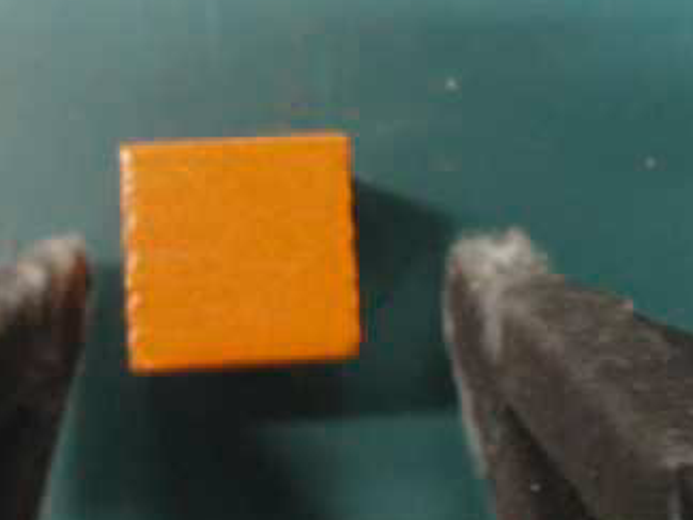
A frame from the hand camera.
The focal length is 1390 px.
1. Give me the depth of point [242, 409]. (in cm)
15.2 centimetres
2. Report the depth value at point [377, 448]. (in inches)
6.0 inches
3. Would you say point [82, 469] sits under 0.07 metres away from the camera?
nope
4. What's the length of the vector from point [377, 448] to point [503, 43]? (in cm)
4.7 centimetres
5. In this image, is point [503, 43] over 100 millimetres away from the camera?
yep
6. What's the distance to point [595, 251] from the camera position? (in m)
0.155 metres
